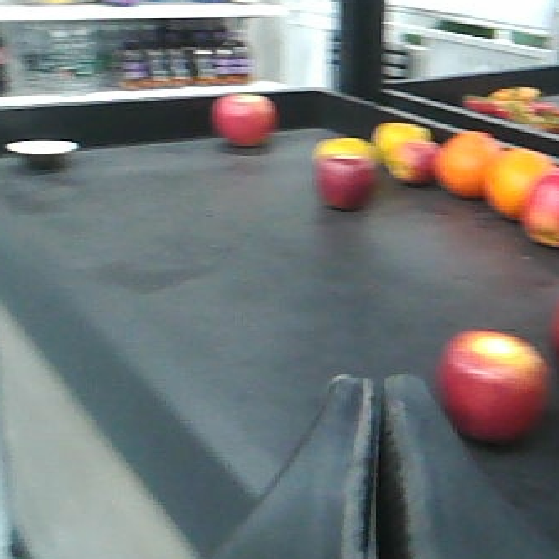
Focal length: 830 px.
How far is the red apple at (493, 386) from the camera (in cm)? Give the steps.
Actual span ≈ 7.9 cm
Edge pixels: (493, 331), (493, 442)
Span in the image = 442 - 331 = 111 px
Depth = focal length × actual span / span in the image = 830 × 7.9 / 111 = 59.1 cm
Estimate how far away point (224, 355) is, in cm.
71.8
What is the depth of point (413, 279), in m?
0.90
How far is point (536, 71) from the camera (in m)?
1.93
